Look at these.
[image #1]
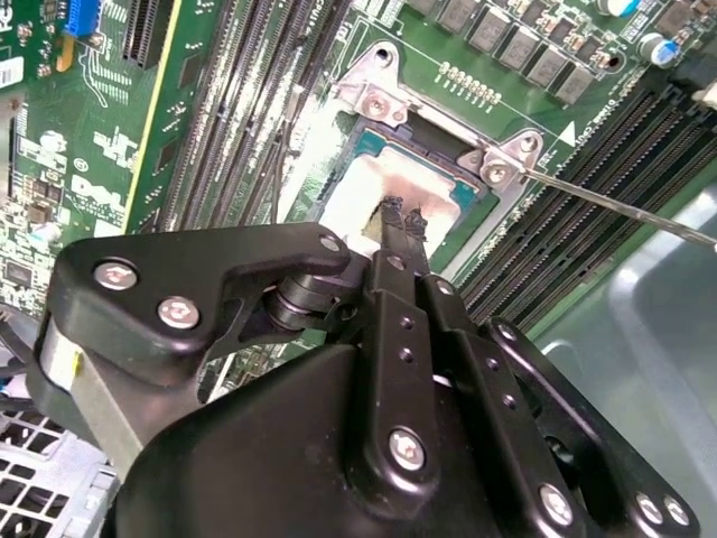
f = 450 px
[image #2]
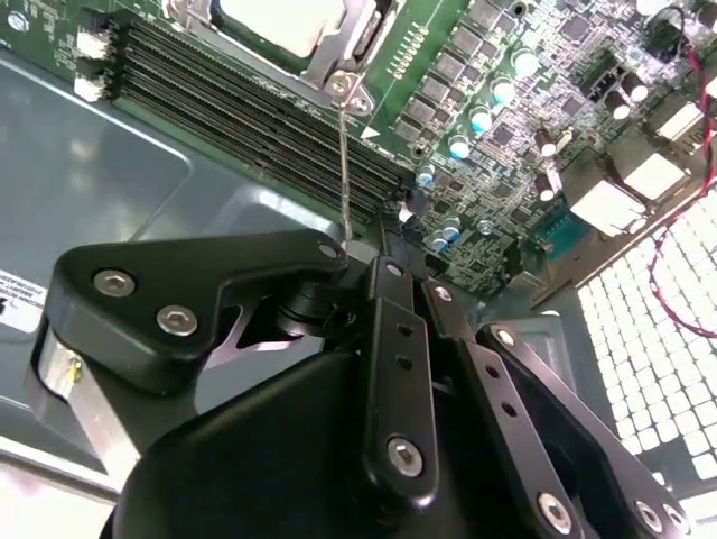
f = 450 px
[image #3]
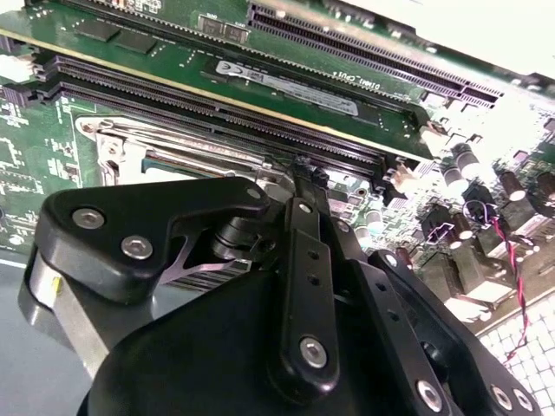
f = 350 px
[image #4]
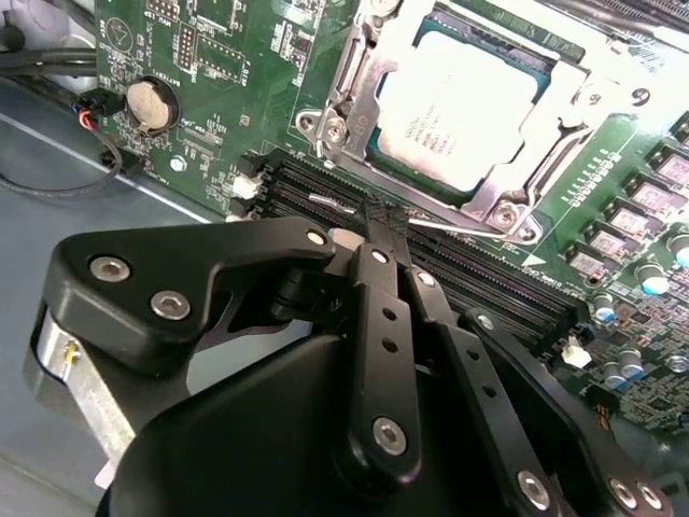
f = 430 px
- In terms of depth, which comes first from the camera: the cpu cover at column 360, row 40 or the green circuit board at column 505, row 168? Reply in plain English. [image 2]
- Of the two, the cpu cover at column 360, row 40 and the green circuit board at column 505, row 168, the one nearest the camera is the cpu cover.
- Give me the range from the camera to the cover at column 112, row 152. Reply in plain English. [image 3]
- The depth at the cover at column 112, row 152 is 5.9 inches.
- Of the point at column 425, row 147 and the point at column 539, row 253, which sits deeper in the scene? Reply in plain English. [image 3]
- Comparing the point at column 425, row 147 with the point at column 539, row 253, the object at greater depth is the point at column 539, row 253.
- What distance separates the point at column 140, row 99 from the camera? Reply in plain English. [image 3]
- The point at column 140, row 99 appears at a camera distance of 5.3 inches.
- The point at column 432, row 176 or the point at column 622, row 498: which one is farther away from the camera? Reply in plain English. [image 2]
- Of the point at column 432, row 176 and the point at column 622, row 498, the one with the larger depth is the point at column 432, row 176.
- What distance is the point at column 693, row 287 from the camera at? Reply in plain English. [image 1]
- The point at column 693, row 287 lies at roughly 5.8 inches from the camera.
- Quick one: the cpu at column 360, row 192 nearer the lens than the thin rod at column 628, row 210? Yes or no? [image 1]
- No.
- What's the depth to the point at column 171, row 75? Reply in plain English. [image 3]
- The point at column 171, row 75 appears at a camera distance of 3.8 inches.
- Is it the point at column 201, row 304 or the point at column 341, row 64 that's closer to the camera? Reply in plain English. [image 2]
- Comparing how far the point at column 201, row 304 and the point at column 341, row 64 are from the camera, the nearer is the point at column 201, row 304.
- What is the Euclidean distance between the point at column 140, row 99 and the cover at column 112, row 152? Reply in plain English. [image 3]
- The distance of the point at column 140, row 99 from the cover at column 112, row 152 is about 1.2 inches.
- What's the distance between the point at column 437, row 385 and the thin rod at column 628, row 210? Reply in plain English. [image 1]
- The point at column 437, row 385 and the thin rod at column 628, row 210 are 2.5 inches apart.
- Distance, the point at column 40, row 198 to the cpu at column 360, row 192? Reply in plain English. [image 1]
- Straight-line distance, the point at column 40, row 198 to the cpu at column 360, row 192: 5.2 inches.
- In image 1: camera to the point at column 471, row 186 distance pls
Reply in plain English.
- The depth at the point at column 471, row 186 is 6.1 inches.
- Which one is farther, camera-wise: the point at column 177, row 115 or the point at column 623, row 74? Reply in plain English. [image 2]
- Between the point at column 177, row 115 and the point at column 623, row 74, the one lying at greater depth is the point at column 177, row 115.
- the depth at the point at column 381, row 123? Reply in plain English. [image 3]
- From where the picture was taken, the point at column 381, row 123 is about 4.5 inches away.
